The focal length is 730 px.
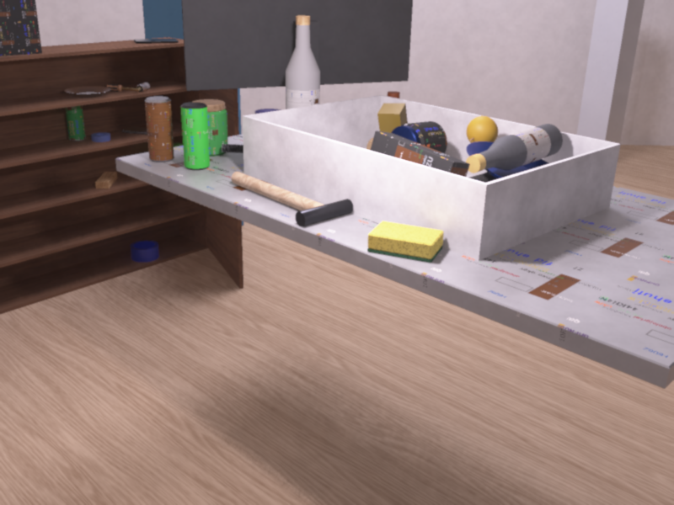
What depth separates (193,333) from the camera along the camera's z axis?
2178 millimetres

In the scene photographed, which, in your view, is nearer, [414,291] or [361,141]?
[361,141]

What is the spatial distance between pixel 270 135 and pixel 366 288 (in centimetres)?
117.5

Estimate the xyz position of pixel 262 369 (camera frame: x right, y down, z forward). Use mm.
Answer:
(-206, 322, 2002)

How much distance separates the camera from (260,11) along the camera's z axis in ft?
5.406

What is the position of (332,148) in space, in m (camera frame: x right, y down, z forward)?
(-0.008, -0.184, 1.282)

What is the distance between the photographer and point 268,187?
134.3 centimetres

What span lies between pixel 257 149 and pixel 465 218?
0.521 meters

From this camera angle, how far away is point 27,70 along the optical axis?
229.4 centimetres

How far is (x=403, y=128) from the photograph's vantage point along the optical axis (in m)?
1.429

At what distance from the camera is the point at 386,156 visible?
1.191m

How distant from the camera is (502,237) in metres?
1.127

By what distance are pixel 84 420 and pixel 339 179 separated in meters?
0.948

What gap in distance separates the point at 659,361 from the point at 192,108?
1.004 meters

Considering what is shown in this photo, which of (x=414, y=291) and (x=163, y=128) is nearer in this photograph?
(x=163, y=128)

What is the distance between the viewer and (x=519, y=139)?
1276mm

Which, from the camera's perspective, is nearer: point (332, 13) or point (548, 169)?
point (548, 169)
